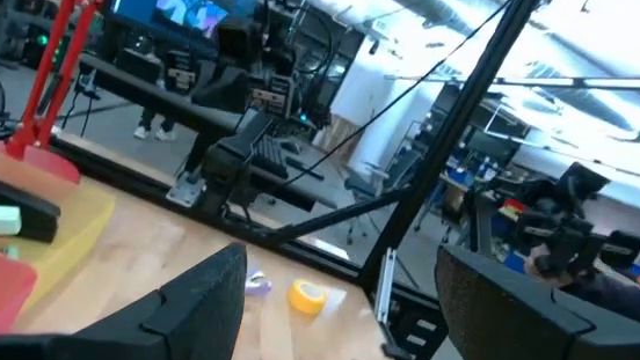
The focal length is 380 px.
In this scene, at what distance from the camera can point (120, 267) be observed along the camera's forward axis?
1.556 ft

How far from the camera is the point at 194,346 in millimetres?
68

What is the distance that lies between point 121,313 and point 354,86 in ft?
15.514

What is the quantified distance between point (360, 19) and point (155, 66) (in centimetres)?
401.6

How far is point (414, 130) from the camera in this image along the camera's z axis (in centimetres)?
457.4

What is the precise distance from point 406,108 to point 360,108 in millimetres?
555

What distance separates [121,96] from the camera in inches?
39.71

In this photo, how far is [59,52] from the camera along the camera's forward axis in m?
0.535

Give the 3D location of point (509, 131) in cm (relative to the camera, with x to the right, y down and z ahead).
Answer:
(243.1, -62.3, 493.4)

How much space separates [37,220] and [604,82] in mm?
5353

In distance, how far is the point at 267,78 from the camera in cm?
50.7

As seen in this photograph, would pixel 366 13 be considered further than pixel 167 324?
Yes

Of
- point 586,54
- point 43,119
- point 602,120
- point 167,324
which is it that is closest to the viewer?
point 167,324

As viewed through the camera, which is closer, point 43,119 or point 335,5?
point 43,119

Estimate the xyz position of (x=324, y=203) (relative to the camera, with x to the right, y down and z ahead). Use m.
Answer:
(0.010, 0.067, 1.081)

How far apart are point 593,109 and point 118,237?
17.845ft

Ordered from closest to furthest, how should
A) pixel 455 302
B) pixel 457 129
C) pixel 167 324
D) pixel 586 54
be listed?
pixel 167 324 → pixel 455 302 → pixel 457 129 → pixel 586 54

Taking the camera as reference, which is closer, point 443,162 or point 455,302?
point 455,302

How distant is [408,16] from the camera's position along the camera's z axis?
15.047 ft

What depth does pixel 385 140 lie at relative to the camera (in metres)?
4.688

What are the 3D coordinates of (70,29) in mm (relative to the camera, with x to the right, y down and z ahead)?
(-366, -221, 534)

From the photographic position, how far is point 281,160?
1142mm

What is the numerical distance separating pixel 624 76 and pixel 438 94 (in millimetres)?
1929
